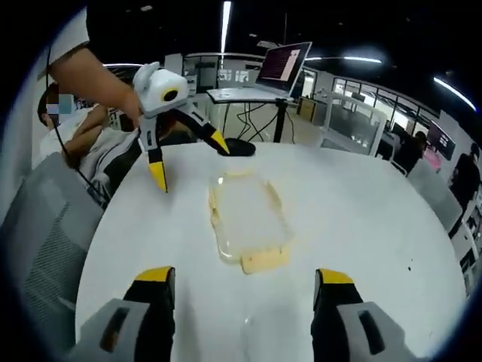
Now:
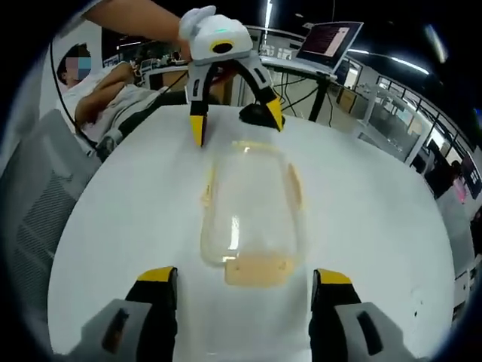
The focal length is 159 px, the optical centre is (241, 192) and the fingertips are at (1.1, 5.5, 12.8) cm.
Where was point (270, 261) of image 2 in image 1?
[271, 250]
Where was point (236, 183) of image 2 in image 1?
[231, 204]
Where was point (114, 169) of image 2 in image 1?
[119, 210]
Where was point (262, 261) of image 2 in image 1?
[265, 251]
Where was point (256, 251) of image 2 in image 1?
[259, 246]
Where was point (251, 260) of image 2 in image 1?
[258, 252]
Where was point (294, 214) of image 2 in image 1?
[278, 216]
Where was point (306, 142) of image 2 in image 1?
[275, 162]
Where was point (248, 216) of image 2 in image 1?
[246, 225]
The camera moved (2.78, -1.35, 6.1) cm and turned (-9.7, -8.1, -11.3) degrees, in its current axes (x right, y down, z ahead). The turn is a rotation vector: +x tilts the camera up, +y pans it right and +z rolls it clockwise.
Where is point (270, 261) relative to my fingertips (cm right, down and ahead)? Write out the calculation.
Same point in image 1: (271, 250)
Lens distortion: small
Without the rotation = (271, 250) rotated by (9.7, 8.1, 11.3) degrees = (284, 229)
Parallax in y = 229 - 261 = -32 px
Pixels from centre = 229 - 192 = 37 px
Depth = (focal length * move down - pixels from centre * move ahead) / parallax = (159 * (-1.35) - 37 * 6.1) / (-32) = (-214.65 - 225.7) / (-32) = -440.35 / (-32) = 13.8 cm
Right of the camera ≈ 2.8 cm
Down from the camera ≈ 6.4 cm
From the fingertips = (right, down, depth) - fingertips = (2.8, 6.4, 13.8) - (1.1, 5.5, 12.8) = (1.7, 0.9, 1.0) cm
Would the fingertips close on that exact spot? maybe
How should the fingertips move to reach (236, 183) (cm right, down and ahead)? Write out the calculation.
Same point in image 1: (231, 204)
Lens distortion: small
Without the rotation = (231, 204) rotated by (9.7, 8.1, 11.3) degrees = (254, 177)
Parallax in x = 254 - 236 = 18 px
Pixels from centre = 254 - 241 = 13 px
Depth = (focal length * move right - pixels from centre * move ahead) / parallax = (159 * 2.78 - 13 * 6.1) / 18 = (442.02 - 79.3) / 18 = 362.72 / 18 = 20.2 cm
Right of the camera = (x - centre x) * depth / focal length = (236 - 241) * 20.2 / 159 = -0.6 cm
Down from the camera = (y - centre y) * depth / focal length = (183 - 192) * 20.2 / 159 = -1.1 cm
From the fingertips = (right, down, depth) - fingertips = (-0.6, -1.1, 20.2) - (1.1, 5.5, 12.8) = (-1.7, -6.6, 7.4) cm
Would the fingertips close on that exact spot? no
